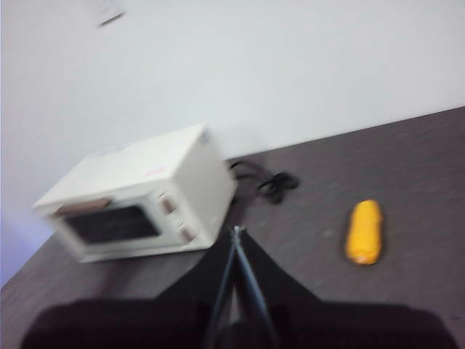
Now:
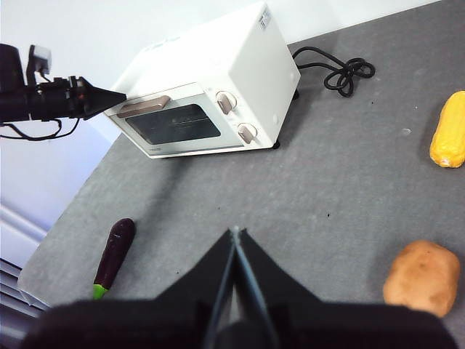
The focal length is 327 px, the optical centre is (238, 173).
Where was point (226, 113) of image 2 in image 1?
[167, 214]
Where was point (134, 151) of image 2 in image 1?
[64, 255]
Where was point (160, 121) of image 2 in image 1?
[99, 222]
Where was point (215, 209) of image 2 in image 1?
hidden
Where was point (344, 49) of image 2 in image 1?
[272, 165]
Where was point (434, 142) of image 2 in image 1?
[350, 243]
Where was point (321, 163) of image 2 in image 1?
hidden
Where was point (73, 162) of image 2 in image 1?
out of view
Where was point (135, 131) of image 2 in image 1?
[73, 230]
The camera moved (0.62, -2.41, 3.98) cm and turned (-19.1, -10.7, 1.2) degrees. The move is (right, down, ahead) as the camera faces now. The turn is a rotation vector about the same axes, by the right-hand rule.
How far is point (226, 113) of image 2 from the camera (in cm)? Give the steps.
Same point in image 1: (167, 214)
Lens distortion: small
Corrected for the turn = (167, 214) rotated by (19.1, 10.7, -1.2) degrees = (229, 105)
Parallax in y = 105 − 113 = -8 px, too small to triangulate
Depth by eye ≈ 55.2 cm
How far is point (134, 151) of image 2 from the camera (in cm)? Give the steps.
Same point in image 1: (64, 255)
Lens distortion: small
Corrected for the turn = (64, 255) rotated by (19.1, 10.7, -1.2) degrees = (140, 145)
Parallax in x = 140 − 134 = 6 px, too small to triangulate
Depth by eye ≈ 94.2 cm
